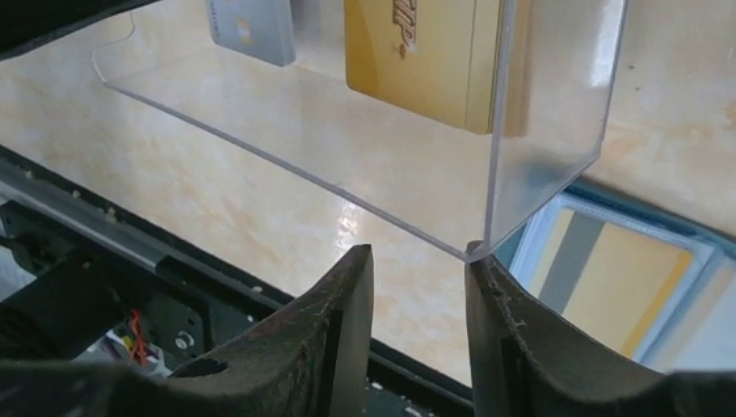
Does the spot at (x=99, y=186) or the spot at (x=184, y=129) sit farther from the camera? spot at (x=99, y=186)
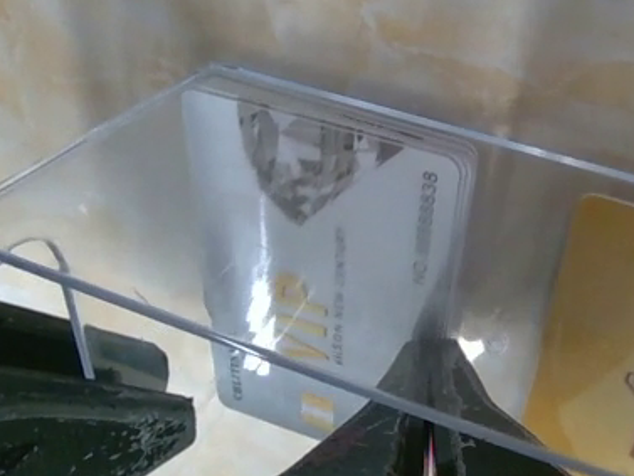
Does the spot at (x=214, y=88) or the spot at (x=143, y=386) sit farther from the camera? spot at (x=143, y=386)
